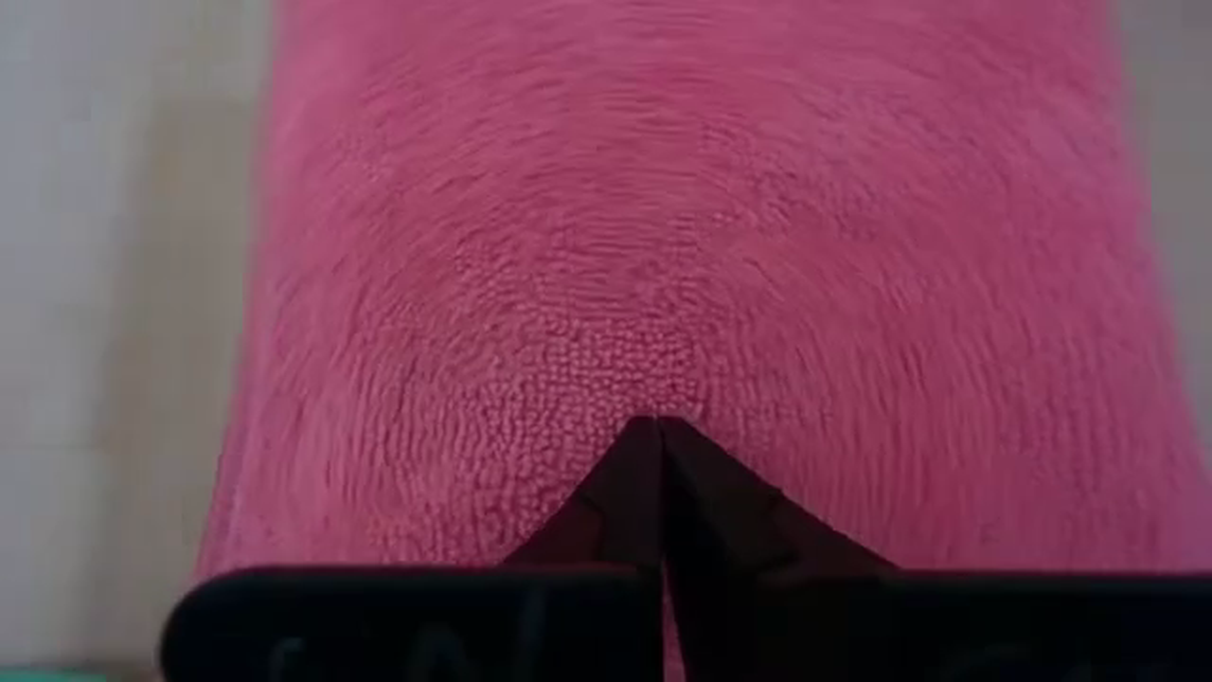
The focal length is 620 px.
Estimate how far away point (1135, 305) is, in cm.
11.0
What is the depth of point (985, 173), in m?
0.114
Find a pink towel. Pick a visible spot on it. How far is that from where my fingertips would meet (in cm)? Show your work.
Where the fingertips would meet: pixel (668, 454), depth ≈ 11.0 cm
Pink towel: pixel (760, 216), depth ≈ 11.3 cm
Forward = object depth − fingertip depth = 11.3 − 11.0 = 0.3 cm
Right of the fingertips ≈ 1.8 cm
Down from the fingertips ≈ -4.3 cm
Total distance = √(forward² + right² + down²) = √(0.3² + 1.8² + (-4.3)²) = 4.7 cm
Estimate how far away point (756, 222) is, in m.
0.113
